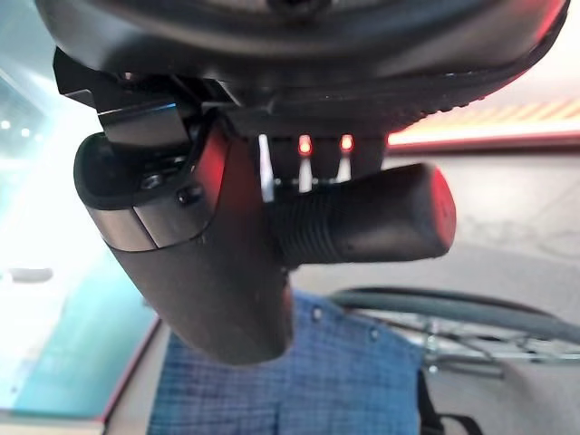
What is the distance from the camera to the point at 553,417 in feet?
1.704

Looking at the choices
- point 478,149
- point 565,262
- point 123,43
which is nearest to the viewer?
point 123,43

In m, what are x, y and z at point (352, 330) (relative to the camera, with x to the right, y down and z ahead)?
(0.054, 0.088, 0.232)

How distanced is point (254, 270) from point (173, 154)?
0.036 meters

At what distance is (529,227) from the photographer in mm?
672

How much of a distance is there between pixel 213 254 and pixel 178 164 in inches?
0.86

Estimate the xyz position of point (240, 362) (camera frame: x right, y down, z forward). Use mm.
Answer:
(-16, 45, 92)

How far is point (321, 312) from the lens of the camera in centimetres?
21.5

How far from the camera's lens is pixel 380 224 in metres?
0.081

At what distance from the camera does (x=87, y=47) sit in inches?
1.79

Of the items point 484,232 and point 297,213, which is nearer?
point 297,213

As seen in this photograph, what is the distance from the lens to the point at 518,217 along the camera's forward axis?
697mm

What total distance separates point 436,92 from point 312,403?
20.8 cm

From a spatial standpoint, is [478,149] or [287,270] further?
[478,149]

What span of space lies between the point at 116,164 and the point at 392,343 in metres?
0.276

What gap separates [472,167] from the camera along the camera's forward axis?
84.2 cm

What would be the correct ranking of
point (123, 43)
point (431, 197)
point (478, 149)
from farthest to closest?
point (478, 149) → point (431, 197) → point (123, 43)

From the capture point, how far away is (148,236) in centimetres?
6.0

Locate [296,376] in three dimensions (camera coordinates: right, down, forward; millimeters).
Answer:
(5, 105, 191)

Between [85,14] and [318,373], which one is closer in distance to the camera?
[85,14]

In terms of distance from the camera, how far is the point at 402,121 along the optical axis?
0.070m

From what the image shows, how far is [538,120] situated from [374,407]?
80.5 centimetres
